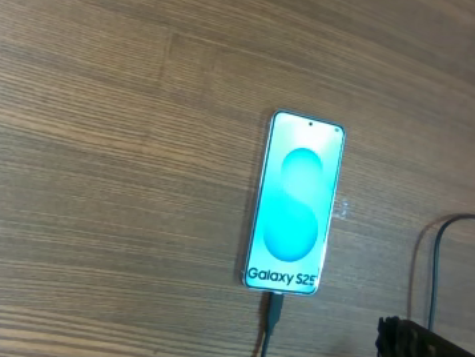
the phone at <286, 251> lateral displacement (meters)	right by 0.084
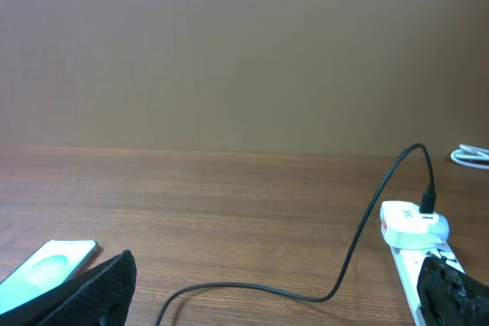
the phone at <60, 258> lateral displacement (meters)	left by 0.259
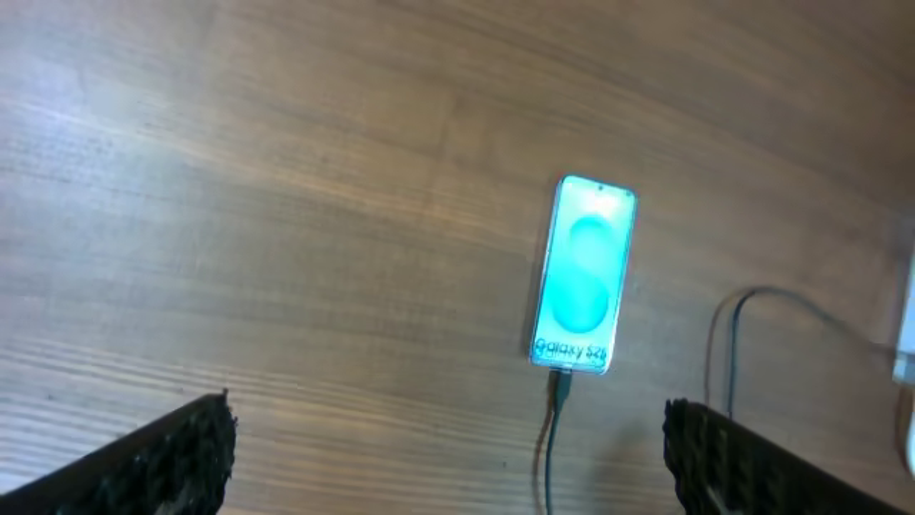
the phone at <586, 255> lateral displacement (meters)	right by 0.101
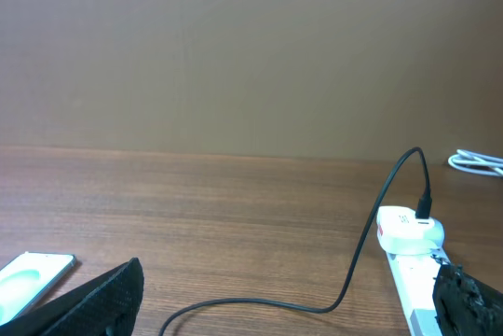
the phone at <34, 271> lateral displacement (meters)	left by 0.280
